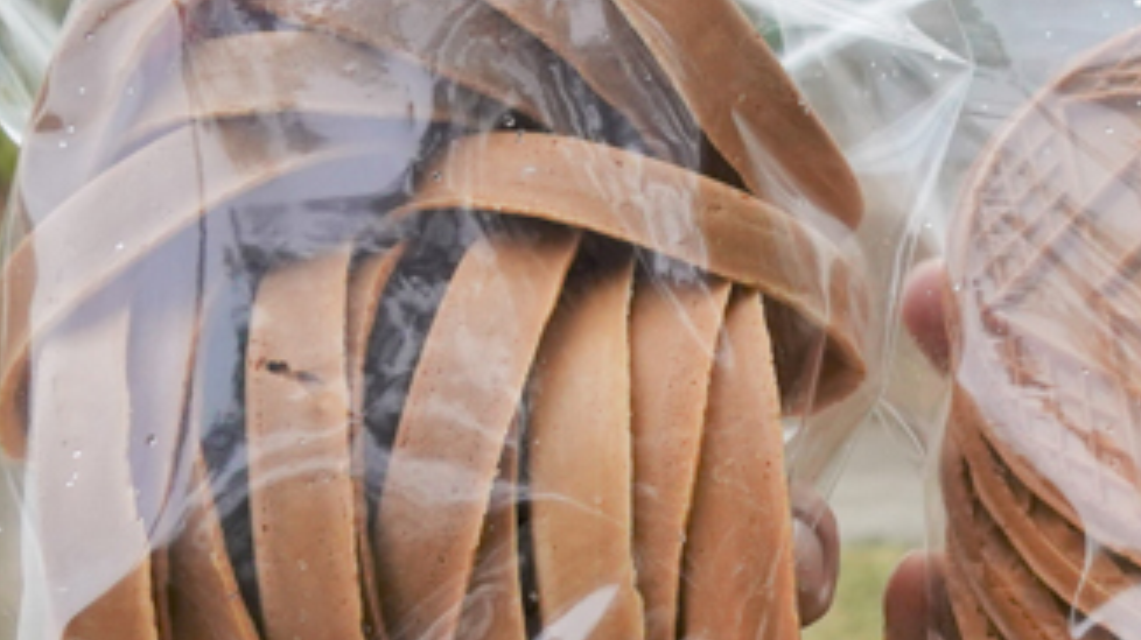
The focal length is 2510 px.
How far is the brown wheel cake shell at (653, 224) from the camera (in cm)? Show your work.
Edges: (448, 147), (867, 375)
True size ≈ 6.1 cm
Apparent size = sqrt((867 - 448)^2 + (375 - 147)^2) = 477 px
Depth = focal length * true size / apparent size = 2510 * 6.1 / 477 = 32.1 cm
